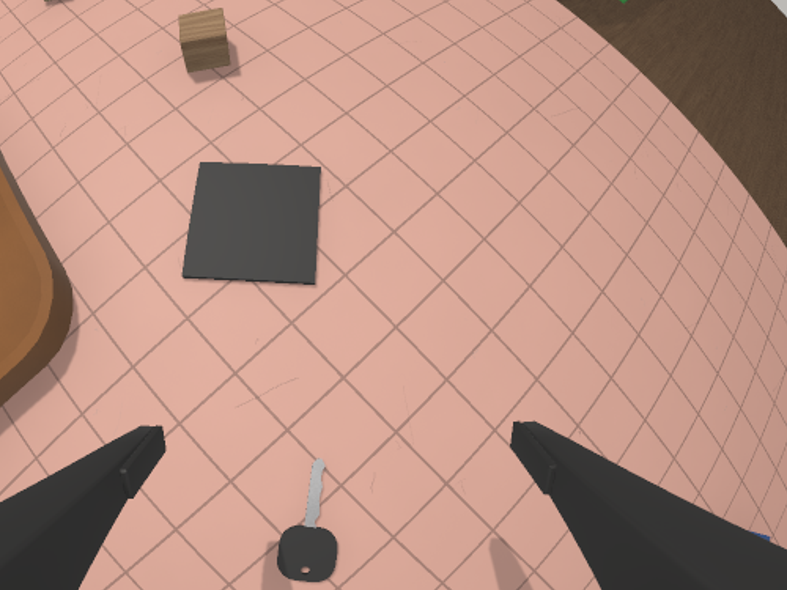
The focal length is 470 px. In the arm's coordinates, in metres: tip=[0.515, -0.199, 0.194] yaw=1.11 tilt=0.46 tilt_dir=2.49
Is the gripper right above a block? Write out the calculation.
Block: pixel (203, 40)
Going straight down, the gripper lands at: (316, 437)
Error right in the image ≈ -0.069 m
Error up in the image ≈ 0.220 m
Image right, in the arm's axes = (cos(yaw), sin(yaw)) = (cos(1.11), sin(1.11)) = (0.445, 0.896)
Image up, in the arm's axes = (-sin(yaw), cos(yaw)) = (-0.896, 0.445)
Move = error right * image right + error up * image up = -0.069 * (0.445, 0.896) + 0.220 * (-0.896, 0.445) = (-0.228, 0.036) m
New position = tip + move = (0.515, -0.199) + (-0.228, 0.036) = (0.287, -0.163) m
Length of the move = sqrt((-0.228)^2 + 0.036^2) = 0.231 m
Lined up (within 0.02 m)? 0.231 >= 0.02, so no
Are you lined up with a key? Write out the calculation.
Key: pixel (309, 540)
Going straight down, the gripper lands at: (316, 437)
Error right in the image ≈ -0.005 m
Error up in the image ≈ -0.049 m
Image right, in the arm's axes = (cos(yaw), sin(yaw)) = (cos(1.11), sin(1.11)) = (0.445, 0.896)
Image up, in the arm's axes = (-sin(yaw), cos(yaw)) = (-0.896, 0.445)
Move = error right * image right + error up * image up = -0.005 * (0.445, 0.896) + (-0.049) * (-0.896, 0.445) = (0.042, -0.026) m
New position = tip + move = (0.515, -0.199) + (0.042, -0.026) = (0.557, -0.225) m
Length of the move = sqrt(0.042^2 + (-0.026)^2) = 0.049 m
Lined up (within 0.02 m)? 0.049 >= 0.02, so no
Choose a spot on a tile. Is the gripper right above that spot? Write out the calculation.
Tile: pixel (254, 224)
Going straight down, the gripper lands at: (316, 437)
Error right in the image ≈ -0.033 m
Error up in the image ≈ 0.107 m
Image right, in the arm's axes = (cos(yaw), sin(yaw)) = (cos(1.11), sin(1.11)) = (0.445, 0.896)
Image up, in the arm's axes = (-sin(yaw), cos(yaw)) = (-0.896, 0.445)
Move = error right * image right + error up * image up = -0.033 * (0.445, 0.896) + 0.107 * (-0.896, 0.445) = (-0.111, 0.018) m
New position = tip + move = (0.515, -0.199) + (-0.111, 0.018) = (0.404, -0.181) m
Length of the move = sqrt((-0.111)^2 + 0.018^2) = 0.112 m
Lined up (within 0.02 m)? 0.112 >= 0.02, so no
